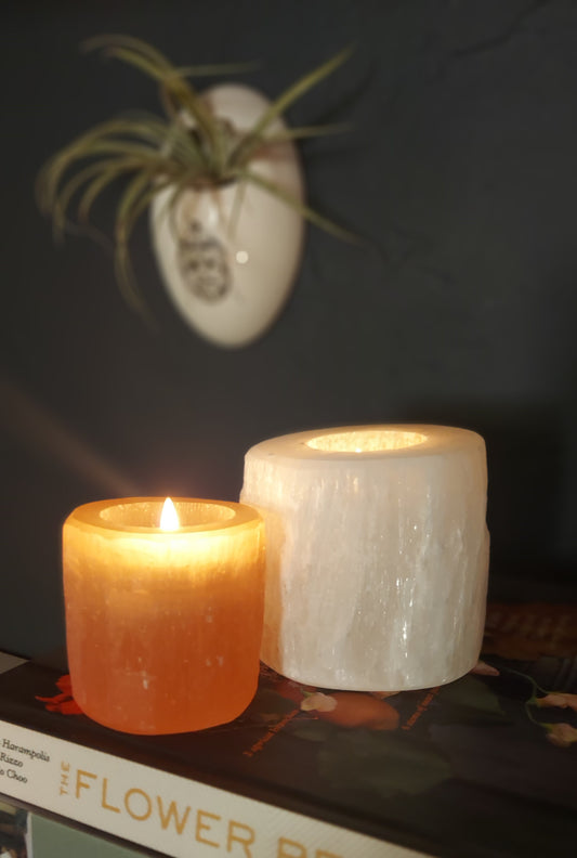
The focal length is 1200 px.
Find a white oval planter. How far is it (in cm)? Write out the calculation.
Position in the image: (233, 238)
Edges: (218, 345), (254, 91)
Apparent size = √((254 - 218)² + (345 - 91)²) = 257 px
Physical size ≈ 13.1 cm
Distance from the camera = focal length · physical size / apparent size = 1200 · 13.1 / 257 = 61.2 cm
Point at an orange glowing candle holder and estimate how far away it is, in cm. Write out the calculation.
Position in the image: (162, 612)
Edges: (160, 499), (162, 731)
Apparent size = √((162 - 160)² + (731 - 499)²) = 232 px
Physical size ≈ 8.0 cm
Distance from the camera = focal length · physical size / apparent size = 1200 · 8.0 / 232 = 41.4 cm
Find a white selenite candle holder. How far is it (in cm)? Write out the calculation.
Position in the image: (372, 555)
Edges: (364, 427), (381, 689)
Apparent size = √((381 - 364)² + (689 - 427)²) = 263 px
Physical size ≈ 9.6 cm
Distance from the camera = focal length · physical size / apparent size = 1200 · 9.6 / 263 = 43.8 cm
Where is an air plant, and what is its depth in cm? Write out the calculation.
Position in the image: (167, 151)
Edges: (37, 194), (346, 57)
Apparent size = √((346 - 37)² + (194 - 57)²) = 338 px
Physical size ≈ 18.0 cm
Distance from the camera = focal length · physical size / apparent size = 1200 · 18.0 / 338 = 63.9 cm
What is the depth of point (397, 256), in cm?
59.8
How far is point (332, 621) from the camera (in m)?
0.435
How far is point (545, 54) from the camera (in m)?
0.549
